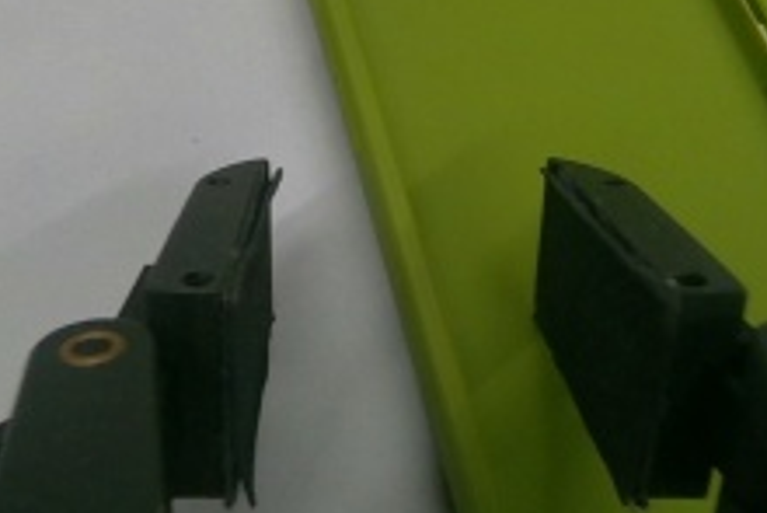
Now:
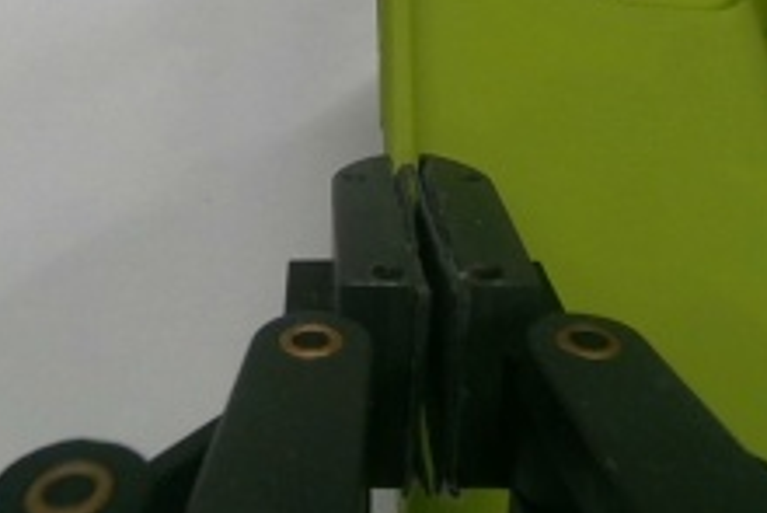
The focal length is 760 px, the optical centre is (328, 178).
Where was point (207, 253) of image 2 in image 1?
hidden
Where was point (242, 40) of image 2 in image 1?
out of view
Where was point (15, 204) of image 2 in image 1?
out of view
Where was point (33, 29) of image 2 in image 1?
out of view
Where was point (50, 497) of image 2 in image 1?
on the gripper
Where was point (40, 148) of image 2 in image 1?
out of view
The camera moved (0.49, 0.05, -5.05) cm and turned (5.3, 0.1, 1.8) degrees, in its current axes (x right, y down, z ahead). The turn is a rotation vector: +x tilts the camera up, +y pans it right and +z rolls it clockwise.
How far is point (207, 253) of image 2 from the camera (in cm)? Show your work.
Same point in image 1: hidden, so can't triangulate
Depth: about 16.9 cm
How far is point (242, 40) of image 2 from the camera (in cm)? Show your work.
Same point in image 1: out of view, so can't triangulate
Depth: about 19.9 cm
